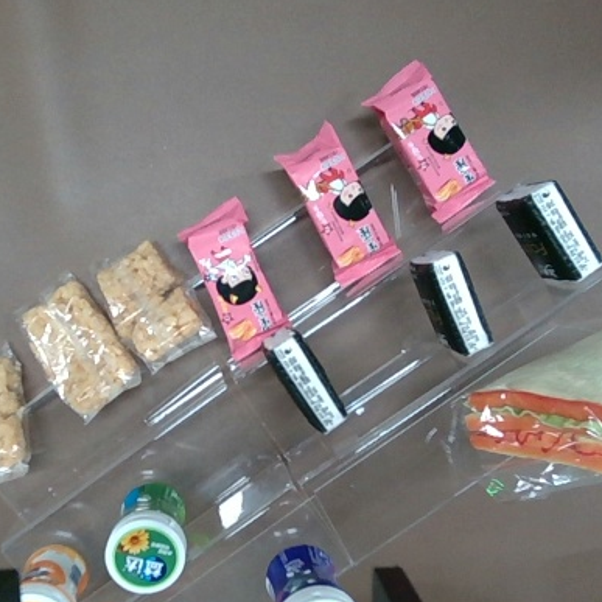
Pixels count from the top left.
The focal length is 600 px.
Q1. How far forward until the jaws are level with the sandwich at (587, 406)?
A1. roughly 186 mm

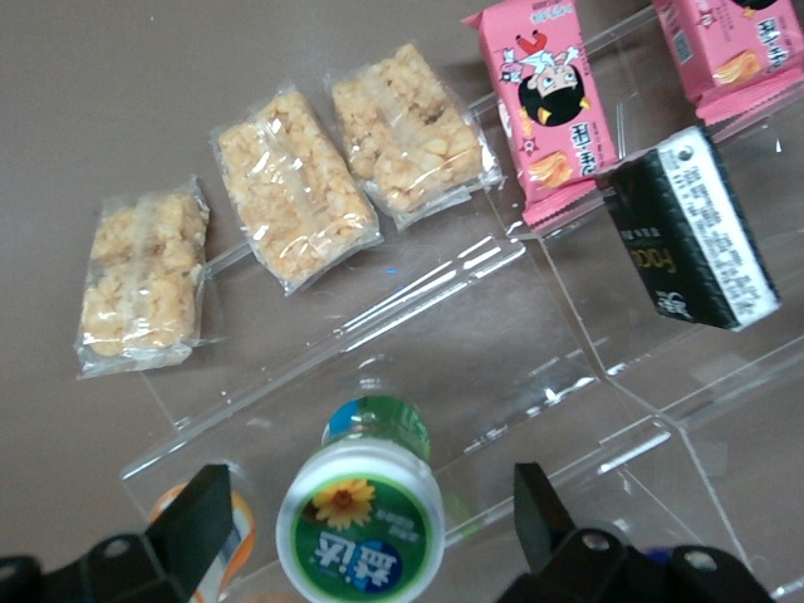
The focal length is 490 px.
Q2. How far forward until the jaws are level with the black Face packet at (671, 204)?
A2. roughly 32 mm

